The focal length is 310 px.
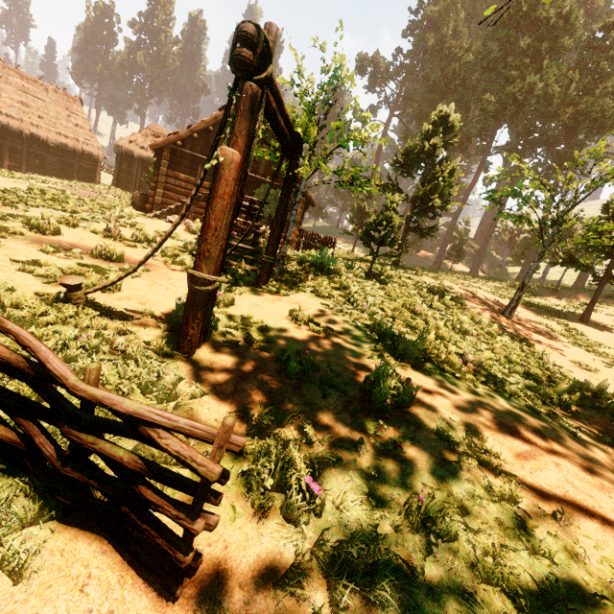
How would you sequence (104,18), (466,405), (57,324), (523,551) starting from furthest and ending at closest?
1. (104,18)
2. (466,405)
3. (57,324)
4. (523,551)

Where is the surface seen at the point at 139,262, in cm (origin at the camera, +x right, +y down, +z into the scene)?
(-208, -56, 382)

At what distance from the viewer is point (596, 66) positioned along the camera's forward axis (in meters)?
27.1

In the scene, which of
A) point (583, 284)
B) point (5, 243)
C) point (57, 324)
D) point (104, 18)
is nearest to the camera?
point (57, 324)

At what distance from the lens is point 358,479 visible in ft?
8.77

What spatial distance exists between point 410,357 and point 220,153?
4.07 metres

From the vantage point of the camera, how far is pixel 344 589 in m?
1.97

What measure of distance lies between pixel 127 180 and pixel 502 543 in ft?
113

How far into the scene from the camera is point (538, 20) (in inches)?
1101

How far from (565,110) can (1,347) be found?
39.9m

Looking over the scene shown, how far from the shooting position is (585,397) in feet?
21.7

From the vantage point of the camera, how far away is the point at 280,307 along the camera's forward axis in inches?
248

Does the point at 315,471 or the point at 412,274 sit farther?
the point at 412,274

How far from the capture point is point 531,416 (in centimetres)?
457

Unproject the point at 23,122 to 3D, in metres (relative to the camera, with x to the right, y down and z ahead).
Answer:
(-22.23, -14.48, 24.08)

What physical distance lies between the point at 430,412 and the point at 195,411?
2858 millimetres

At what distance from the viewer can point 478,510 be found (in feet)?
9.07

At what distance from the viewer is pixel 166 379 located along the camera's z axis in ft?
10.9

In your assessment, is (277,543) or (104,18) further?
(104,18)

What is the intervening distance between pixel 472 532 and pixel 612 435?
461cm

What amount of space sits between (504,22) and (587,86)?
9757 millimetres

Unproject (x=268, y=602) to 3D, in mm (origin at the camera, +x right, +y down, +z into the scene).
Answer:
(-228, 1740, 1805)

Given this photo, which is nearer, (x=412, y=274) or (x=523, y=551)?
(x=523, y=551)
